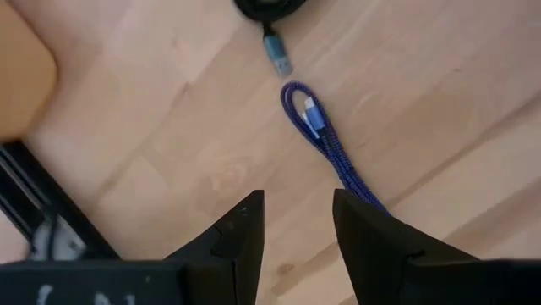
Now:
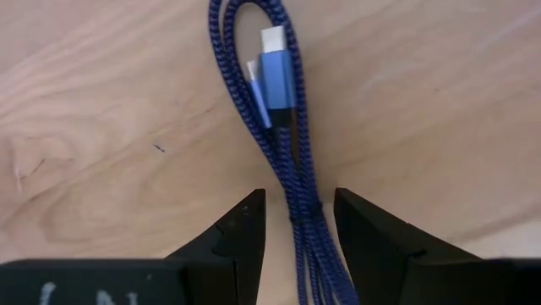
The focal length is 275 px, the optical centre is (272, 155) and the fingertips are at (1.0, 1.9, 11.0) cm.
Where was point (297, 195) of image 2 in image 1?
[341, 168]
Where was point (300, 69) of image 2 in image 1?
[323, 111]
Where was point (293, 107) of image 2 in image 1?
[325, 126]
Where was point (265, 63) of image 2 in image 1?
[308, 113]
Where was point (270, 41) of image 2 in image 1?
[308, 104]
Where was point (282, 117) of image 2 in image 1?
[322, 131]
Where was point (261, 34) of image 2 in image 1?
[304, 102]
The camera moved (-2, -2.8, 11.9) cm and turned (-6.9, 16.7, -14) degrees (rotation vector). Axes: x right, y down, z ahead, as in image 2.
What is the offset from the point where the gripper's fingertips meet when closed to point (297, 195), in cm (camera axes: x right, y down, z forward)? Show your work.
Same point in image 1: (341, 168)
Lens distortion: small
Corrected for the turn = (341, 168) rotated by (6.9, -16.7, 14) degrees = (259, 141)
Parallax in y = 141 - 195 = -54 px
Pixels from centre = 141 - 155 = -14 px
Depth = (focal length * move down - pixels from centre * move ahead) / parallax = (275 * (-2.8) - (-14) * 11.9) / (-54) = (-770 - (-166.6)) / (-54) = -603.4 / (-54) = 11.2 cm
Right of the camera = (x - centre x) * depth / focal length = (297 - 272) * 11.2 / 275 = 1.0 cm
Down from the camera = (y - centre y) * depth / focal length = (195 - 155) * 11.2 / 275 = 1.6 cm
Offset = (right, down, depth) - fingertips = (1.0, 1.6, 11.2) - (1.0, 1.9, 11.0) = (0.0, -0.3, 0.2) cm
Would the fingertips close on that exact spot? yes
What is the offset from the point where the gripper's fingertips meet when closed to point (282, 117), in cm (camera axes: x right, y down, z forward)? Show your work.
Same point in image 1: (322, 131)
Lens distortion: small
Corrected for the turn = (322, 131) rotated by (6.9, -16.7, 14) degrees = (250, 101)
Parallax in x = 250 - 282 = -32 px
Pixels from centre = 250 - 272 = -22 px
Depth = (focal length * move right - pixels from centre * move ahead) / parallax = (275 * (-2) - (-22) * 11.9) / (-32) = (-550 - (-261.8)) / (-32) = -288.2 / (-32) = 9.0 cm
Right of the camera = (x - centre x) * depth / focal length = (282 - 272) * 9.0 / 275 = 0.3 cm
Down from the camera = (y - centre y) * depth / focal length = (117 - 155) * 9.0 / 275 = -1.2 cm
Offset = (right, down, depth) - fingertips = (0.3, -1.2, 9.0) - (1.0, 1.9, 11.0) = (-0.7, -3.1, -2.0) cm
Would the fingertips close on that exact spot? no
